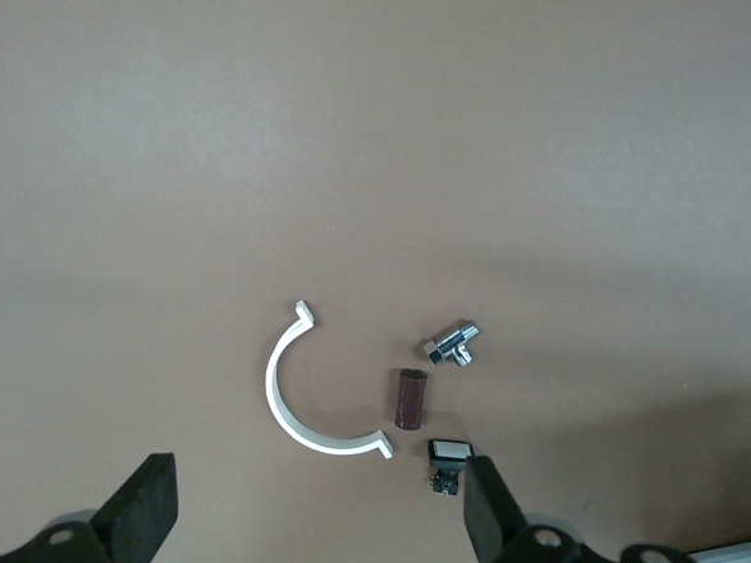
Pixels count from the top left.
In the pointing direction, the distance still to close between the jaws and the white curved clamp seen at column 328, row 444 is 15 inches.
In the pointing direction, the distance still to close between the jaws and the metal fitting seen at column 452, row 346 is 14 inches.
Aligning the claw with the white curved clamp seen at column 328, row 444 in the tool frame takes 1 inch left and 5 inches down.
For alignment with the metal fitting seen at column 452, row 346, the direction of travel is right.
